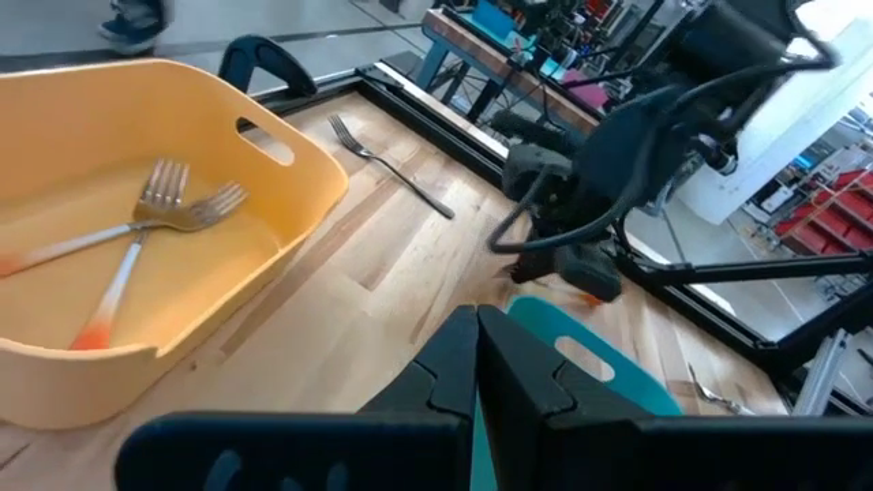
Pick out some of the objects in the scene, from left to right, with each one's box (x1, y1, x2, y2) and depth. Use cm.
1. yellow plastic bin: [0, 60, 348, 428]; 25.0 cm
2. metal fork: [0, 183, 248, 278]; 29.7 cm
3. metal fork: [71, 160, 188, 351]; 29.0 cm
4. metal fork: [329, 115, 454, 220]; 50.4 cm
5. teal plastic bin: [471, 296, 682, 491]; 30.9 cm

